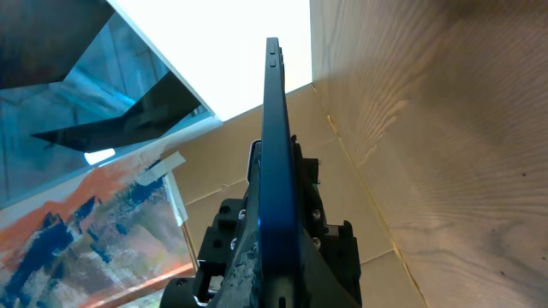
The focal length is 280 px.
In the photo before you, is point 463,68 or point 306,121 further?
point 306,121

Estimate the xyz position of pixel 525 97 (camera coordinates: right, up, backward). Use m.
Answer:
(0.202, 0.044, -0.219)

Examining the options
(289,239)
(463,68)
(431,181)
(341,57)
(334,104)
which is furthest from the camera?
(334,104)

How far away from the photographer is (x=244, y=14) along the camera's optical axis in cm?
58.8

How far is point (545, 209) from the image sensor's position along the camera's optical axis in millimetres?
247

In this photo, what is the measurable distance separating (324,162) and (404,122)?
46.0 centimetres

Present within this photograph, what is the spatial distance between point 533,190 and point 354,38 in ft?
1.114

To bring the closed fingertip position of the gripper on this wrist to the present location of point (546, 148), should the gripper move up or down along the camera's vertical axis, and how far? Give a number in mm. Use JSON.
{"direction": "up", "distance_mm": 38}

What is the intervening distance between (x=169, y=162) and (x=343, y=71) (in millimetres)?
648

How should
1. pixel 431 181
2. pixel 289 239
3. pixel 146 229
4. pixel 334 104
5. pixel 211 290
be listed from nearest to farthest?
pixel 289 239 < pixel 211 290 < pixel 431 181 < pixel 334 104 < pixel 146 229

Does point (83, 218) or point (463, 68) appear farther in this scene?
point (83, 218)

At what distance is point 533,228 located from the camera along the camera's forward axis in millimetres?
269

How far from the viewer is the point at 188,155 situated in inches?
37.11

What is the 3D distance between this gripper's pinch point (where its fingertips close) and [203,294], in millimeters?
96

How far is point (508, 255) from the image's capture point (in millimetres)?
325

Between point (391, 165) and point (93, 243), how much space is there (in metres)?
0.957

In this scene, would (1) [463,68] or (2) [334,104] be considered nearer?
(1) [463,68]

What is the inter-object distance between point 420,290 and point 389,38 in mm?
713

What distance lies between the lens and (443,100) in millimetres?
318

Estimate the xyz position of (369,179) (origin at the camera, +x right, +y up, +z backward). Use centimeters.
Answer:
(27.8, -7.6, -78.7)

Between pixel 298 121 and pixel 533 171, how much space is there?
2.322ft

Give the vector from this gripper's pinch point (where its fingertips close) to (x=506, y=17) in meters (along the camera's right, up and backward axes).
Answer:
(0.176, 0.136, -0.111)

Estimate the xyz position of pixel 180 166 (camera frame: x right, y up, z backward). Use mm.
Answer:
(-308, -47, -939)

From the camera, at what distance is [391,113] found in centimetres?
46.4

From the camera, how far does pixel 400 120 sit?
448mm

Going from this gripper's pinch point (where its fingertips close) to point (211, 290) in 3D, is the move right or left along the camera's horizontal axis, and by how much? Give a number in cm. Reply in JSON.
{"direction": "left", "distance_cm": 3.7}

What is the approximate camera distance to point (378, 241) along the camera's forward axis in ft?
2.734
